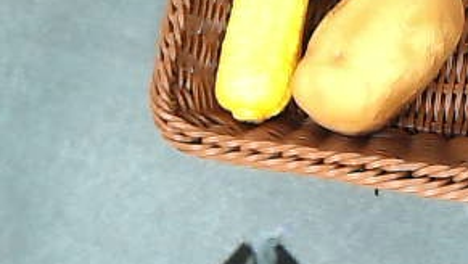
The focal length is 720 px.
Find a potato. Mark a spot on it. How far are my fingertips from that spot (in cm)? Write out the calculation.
Where the fingertips would meet: pixel (269, 258), depth: about 13.4 cm
Potato: pixel (380, 47), depth: about 32.2 cm
Forward = object depth - fingertip depth = 32.2 - 13.4 = 18.8 cm
Right of the fingertips: about 4.9 cm
Down from the fingertips: about -5.8 cm
Straight-line distance = sqrt(forward^2 + right^2 + down^2) = sqrt(18.8^2 + 4.9^2 + (-5.8)^2) = 20.3 cm
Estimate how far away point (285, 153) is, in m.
0.330
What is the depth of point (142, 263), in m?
0.416
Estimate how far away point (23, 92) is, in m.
0.467
